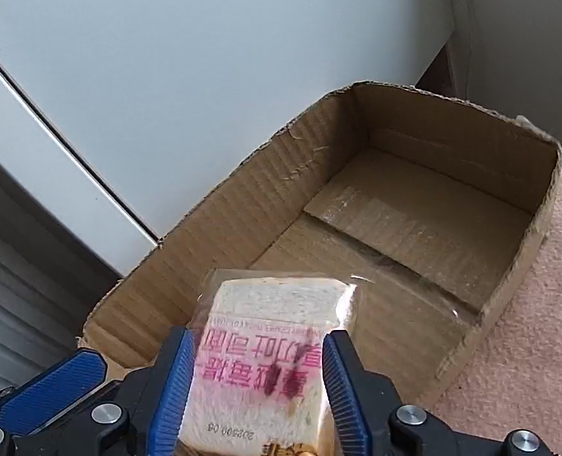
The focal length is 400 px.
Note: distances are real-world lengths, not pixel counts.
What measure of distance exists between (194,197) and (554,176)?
0.878 feet

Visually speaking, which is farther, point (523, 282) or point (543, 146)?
point (523, 282)

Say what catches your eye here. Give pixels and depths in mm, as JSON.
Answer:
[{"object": "open cardboard box", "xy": [529, 244], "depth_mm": 147}]

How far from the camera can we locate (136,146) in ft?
0.90

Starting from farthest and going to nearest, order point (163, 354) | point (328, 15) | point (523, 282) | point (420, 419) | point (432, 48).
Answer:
point (432, 48), point (328, 15), point (523, 282), point (163, 354), point (420, 419)

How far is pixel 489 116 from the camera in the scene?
0.20 metres

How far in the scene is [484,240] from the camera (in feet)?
0.72

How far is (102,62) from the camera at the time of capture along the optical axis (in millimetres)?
233

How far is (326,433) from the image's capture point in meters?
0.16

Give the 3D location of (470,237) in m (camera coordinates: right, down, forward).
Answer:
(0.116, 0.005, 0.223)

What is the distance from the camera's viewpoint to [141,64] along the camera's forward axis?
0.26m

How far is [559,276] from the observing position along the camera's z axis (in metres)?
0.19

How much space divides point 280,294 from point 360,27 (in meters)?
0.36

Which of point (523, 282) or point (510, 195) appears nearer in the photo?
point (523, 282)

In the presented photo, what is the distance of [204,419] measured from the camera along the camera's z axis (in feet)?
0.56

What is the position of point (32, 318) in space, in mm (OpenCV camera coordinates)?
(-277, 100, 374)

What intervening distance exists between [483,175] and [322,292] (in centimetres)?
13.0

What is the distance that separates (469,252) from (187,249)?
0.17m
